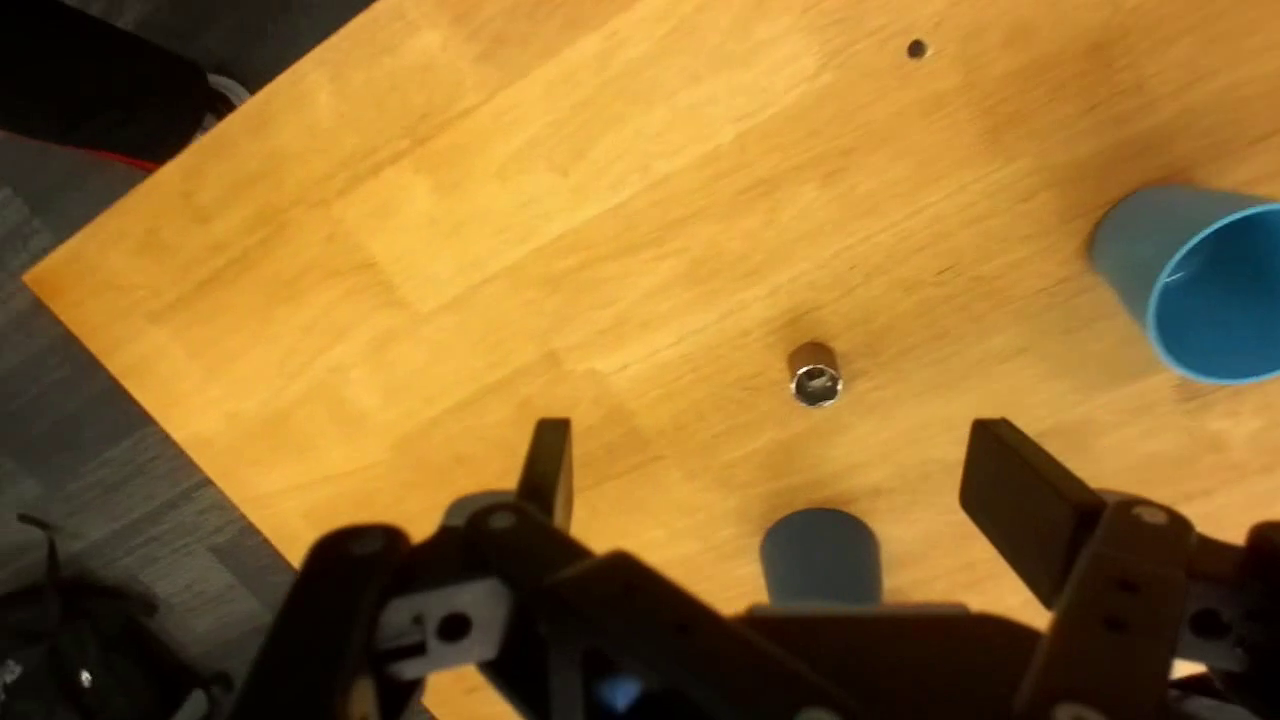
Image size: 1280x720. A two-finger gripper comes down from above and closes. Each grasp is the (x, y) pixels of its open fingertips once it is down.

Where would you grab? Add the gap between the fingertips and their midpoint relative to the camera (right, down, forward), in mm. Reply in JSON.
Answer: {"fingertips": [[770, 373], [857, 361]], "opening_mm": 48, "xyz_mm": [96, 2, 414]}

